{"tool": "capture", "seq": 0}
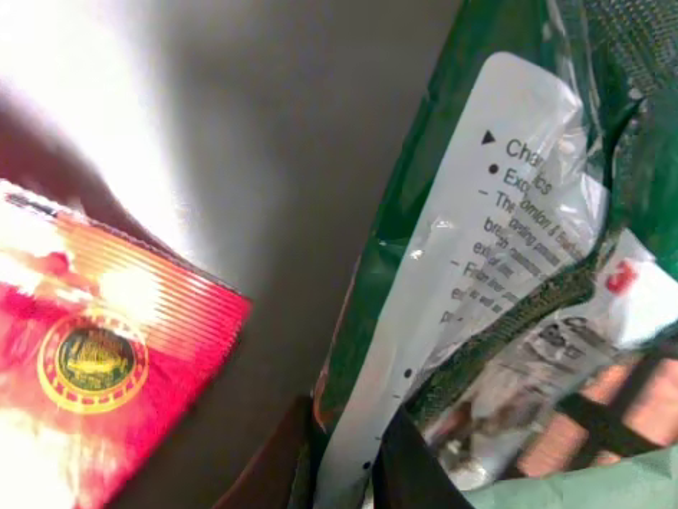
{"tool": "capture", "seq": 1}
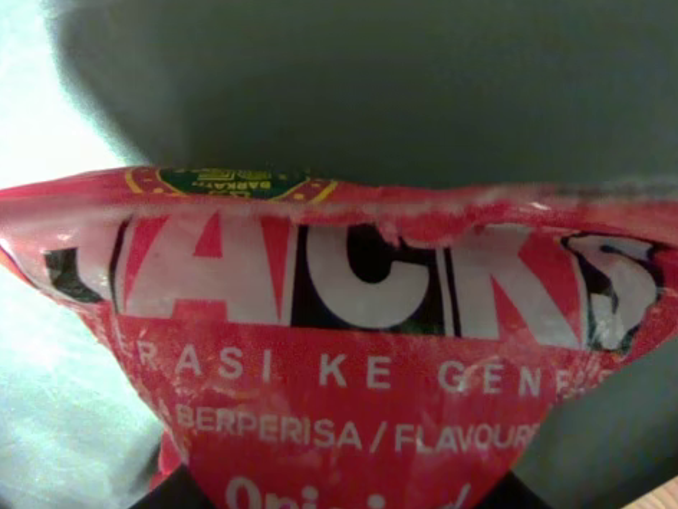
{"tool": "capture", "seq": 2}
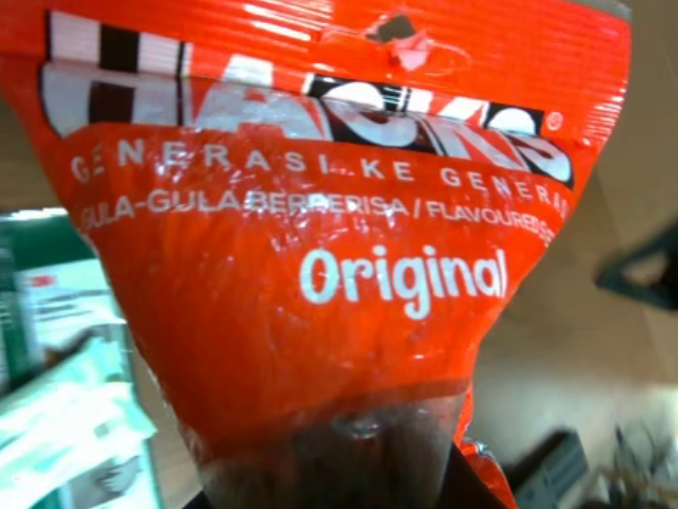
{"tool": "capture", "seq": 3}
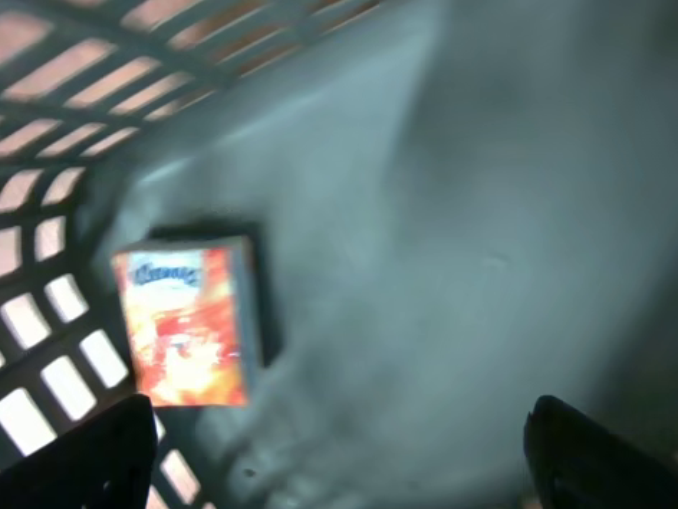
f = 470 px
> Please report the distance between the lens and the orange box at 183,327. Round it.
Approx. 20 cm.
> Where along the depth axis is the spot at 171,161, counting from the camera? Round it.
Approx. 20 cm.
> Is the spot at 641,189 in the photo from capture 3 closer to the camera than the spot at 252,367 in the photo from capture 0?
No.
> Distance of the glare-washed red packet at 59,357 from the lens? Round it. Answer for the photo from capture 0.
Approx. 12 cm.
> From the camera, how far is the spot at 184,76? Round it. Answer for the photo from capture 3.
Approx. 15 cm.
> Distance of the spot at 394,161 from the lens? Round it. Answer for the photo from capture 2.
Approx. 9 cm.
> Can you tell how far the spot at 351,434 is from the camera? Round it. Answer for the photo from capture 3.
Approx. 24 cm.
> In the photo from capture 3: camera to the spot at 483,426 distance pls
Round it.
Approx. 23 cm.
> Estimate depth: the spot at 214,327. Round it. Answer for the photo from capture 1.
Approx. 6 cm.
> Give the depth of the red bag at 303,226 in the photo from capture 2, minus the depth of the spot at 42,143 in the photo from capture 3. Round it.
-7 cm.
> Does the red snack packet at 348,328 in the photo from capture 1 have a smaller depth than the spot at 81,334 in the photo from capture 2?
Yes.
